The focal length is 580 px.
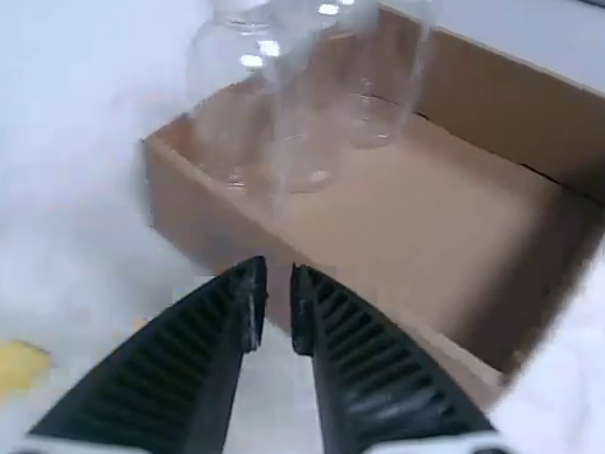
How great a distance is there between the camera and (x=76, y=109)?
11.63 inches

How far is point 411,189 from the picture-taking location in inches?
10.72

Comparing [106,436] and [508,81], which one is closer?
[106,436]

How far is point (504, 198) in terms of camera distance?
0.27 metres

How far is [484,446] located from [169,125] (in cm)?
17.7

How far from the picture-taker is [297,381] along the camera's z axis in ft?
0.68

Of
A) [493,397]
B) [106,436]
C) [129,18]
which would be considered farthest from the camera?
[129,18]

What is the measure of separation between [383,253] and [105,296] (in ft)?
0.37

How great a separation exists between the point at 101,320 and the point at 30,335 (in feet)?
0.08

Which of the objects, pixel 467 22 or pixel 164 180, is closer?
pixel 164 180

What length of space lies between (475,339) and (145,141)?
0.15 meters

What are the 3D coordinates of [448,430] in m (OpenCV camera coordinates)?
(0.021, 0.029, 0.085)

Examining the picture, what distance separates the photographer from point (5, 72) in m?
0.31

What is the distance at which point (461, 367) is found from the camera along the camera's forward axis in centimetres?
16.1

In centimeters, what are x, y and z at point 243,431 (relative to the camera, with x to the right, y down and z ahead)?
(-2.0, 6.8, 19.6)

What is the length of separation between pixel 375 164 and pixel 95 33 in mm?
189

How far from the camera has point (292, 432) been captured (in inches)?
7.75

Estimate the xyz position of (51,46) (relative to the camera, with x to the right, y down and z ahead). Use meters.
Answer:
(-0.143, -0.103, 0.329)

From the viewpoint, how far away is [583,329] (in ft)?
0.76

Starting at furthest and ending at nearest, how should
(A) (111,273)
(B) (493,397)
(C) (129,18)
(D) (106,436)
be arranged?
(C) (129,18) > (A) (111,273) > (B) (493,397) > (D) (106,436)

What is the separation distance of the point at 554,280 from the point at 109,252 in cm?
18.6

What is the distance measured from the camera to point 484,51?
264 mm

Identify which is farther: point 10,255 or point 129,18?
point 129,18
